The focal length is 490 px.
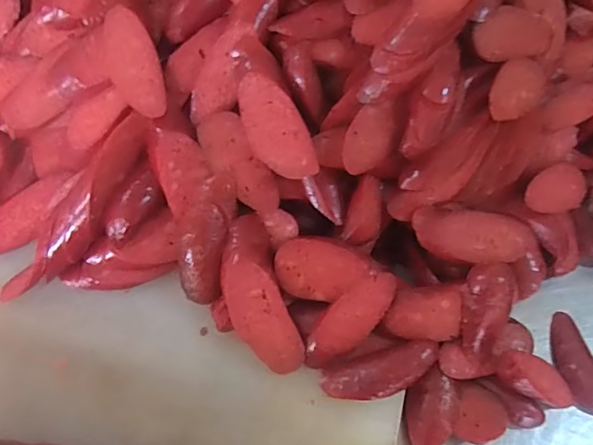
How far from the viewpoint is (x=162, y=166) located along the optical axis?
1.136ft

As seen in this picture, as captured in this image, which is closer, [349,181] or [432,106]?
[432,106]

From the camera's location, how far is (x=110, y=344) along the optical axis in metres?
0.35

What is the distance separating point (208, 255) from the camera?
0.35m

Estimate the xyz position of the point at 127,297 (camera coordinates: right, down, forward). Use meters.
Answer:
(-0.127, 0.056, 0.368)

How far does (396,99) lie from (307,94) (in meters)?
0.06

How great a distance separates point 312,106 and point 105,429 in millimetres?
261

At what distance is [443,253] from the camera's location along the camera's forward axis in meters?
0.35

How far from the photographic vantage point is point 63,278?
0.37 metres

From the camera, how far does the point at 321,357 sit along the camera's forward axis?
1.125 ft

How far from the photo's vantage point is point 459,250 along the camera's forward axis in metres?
0.35

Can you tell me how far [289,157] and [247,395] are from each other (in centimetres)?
16.6

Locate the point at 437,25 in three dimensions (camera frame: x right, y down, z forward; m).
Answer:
(0.090, -0.126, 0.320)

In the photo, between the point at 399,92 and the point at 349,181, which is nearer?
the point at 399,92

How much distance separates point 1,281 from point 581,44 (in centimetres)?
54.2

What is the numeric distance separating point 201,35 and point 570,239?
335 millimetres

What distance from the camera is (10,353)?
0.35 meters

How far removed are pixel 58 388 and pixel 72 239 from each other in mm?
104

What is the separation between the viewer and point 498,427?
0.34 metres

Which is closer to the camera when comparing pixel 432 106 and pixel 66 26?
pixel 432 106

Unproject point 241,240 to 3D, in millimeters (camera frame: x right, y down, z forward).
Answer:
(-40, 13, 354)
